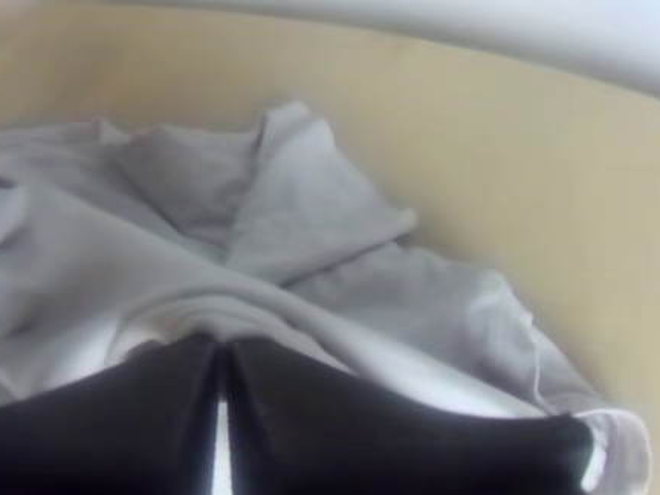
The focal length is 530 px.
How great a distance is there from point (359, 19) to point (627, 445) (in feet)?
1.796

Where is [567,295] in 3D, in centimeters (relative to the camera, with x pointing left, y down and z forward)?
(-15.0, 3.2, 30.6)

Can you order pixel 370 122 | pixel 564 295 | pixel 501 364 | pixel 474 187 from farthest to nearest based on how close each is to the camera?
pixel 370 122 → pixel 474 187 → pixel 564 295 → pixel 501 364

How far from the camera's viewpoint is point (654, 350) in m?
0.274

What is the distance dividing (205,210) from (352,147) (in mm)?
122

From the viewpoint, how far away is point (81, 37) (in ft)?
1.975

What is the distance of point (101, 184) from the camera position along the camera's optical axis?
40.4 cm

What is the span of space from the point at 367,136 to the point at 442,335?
180 millimetres

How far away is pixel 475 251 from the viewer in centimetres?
33.5

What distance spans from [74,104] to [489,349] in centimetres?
49.0

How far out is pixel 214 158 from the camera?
0.391 metres

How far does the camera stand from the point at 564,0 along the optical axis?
451 mm

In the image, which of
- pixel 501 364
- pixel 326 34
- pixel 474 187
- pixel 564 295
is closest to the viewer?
pixel 501 364

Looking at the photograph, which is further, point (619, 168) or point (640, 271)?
point (619, 168)

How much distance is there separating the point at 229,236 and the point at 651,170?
1.039ft

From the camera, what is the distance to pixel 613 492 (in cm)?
23.9

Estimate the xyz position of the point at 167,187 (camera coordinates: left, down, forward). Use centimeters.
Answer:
(12.3, -4.6, 38.3)

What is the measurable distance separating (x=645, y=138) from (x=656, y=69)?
6.89 inches

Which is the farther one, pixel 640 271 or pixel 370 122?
pixel 370 122

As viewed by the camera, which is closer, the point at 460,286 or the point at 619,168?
the point at 460,286

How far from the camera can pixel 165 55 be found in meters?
0.526

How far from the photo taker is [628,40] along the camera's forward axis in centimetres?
44.7

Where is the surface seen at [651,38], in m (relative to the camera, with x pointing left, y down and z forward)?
(-0.337, -0.195, 0.429)
